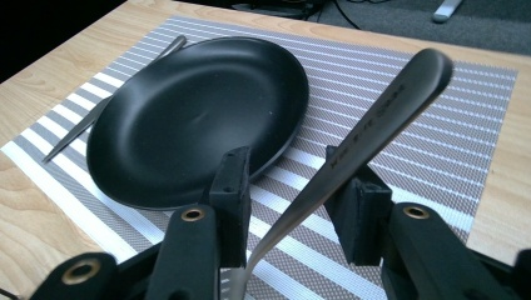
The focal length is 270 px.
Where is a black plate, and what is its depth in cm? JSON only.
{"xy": [188, 125], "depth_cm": 26.3}
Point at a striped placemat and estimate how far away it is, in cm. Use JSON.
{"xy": [437, 125], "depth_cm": 21.3}
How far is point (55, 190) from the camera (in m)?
0.262
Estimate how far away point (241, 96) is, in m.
0.270
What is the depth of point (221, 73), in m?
0.298
